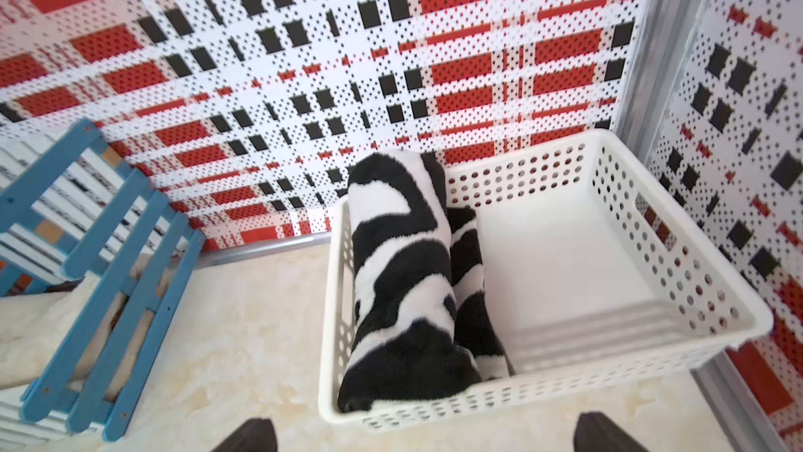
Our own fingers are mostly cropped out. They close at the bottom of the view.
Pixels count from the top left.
Prompt: left/right distance from the fingertips to the white perforated basket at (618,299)
a. 21.6 centimeters right
b. 21.6 centimeters left
Response: a.

Prompt: Work out how far the white perforated basket is from the camera's viewpoint.
a. 23.4 centimeters
b. 35.2 centimeters
Response: b.

